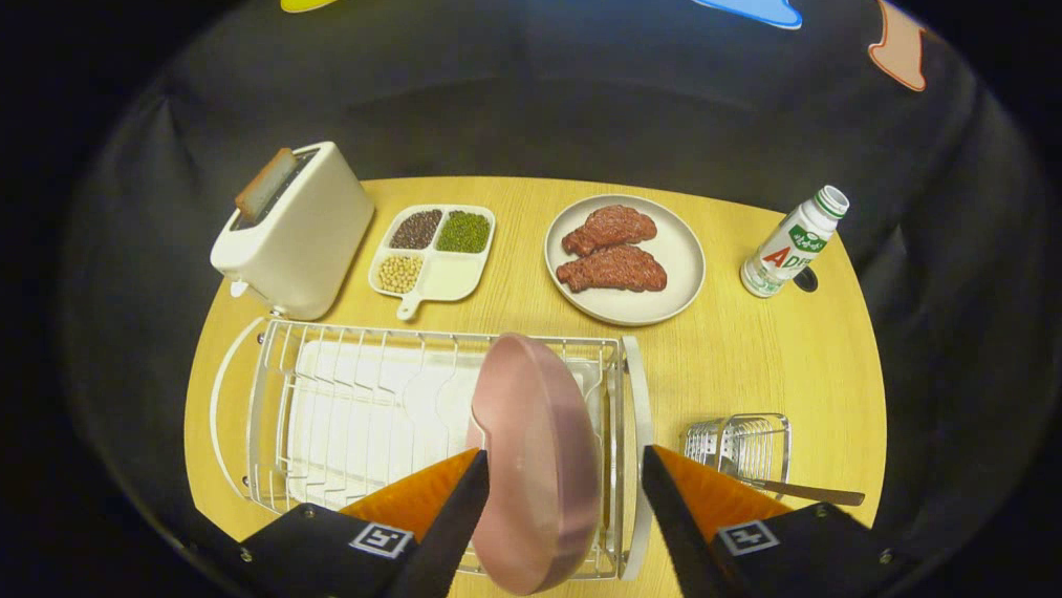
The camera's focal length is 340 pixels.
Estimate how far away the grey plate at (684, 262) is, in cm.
43.3
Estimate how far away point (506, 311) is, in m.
0.390
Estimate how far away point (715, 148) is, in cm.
41.9
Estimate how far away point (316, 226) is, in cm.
31.5
